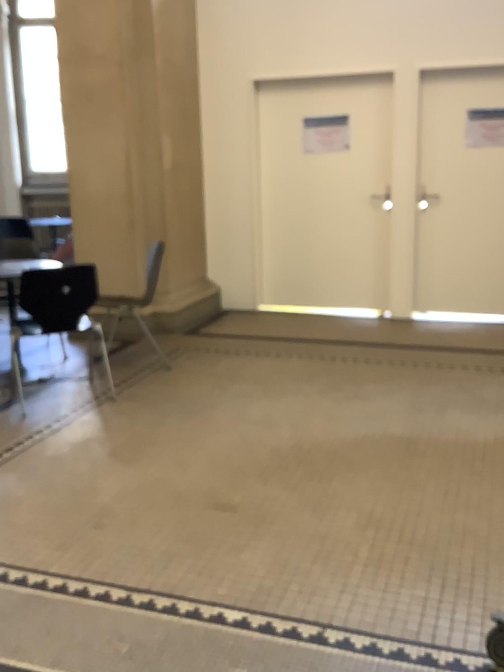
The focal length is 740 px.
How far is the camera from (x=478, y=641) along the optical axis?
7.00 ft

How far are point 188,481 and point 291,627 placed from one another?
1098 mm

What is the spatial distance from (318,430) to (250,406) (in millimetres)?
527

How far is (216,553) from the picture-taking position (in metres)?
2.62

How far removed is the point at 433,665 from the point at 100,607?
1.02m

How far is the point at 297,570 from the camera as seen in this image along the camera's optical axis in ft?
8.22

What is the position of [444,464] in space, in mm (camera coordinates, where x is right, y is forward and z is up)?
(859, 3298, -575)

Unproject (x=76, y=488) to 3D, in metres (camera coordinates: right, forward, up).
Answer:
(-0.74, 3.17, -0.65)

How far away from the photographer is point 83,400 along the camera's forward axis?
4337mm

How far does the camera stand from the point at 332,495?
3.05 metres

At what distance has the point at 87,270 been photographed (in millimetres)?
4228

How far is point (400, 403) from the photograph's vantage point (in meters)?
4.12

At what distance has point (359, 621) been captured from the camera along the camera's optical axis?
223 centimetres

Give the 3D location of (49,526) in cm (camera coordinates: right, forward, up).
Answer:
(-77, 285, -73)

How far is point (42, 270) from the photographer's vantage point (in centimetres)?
426
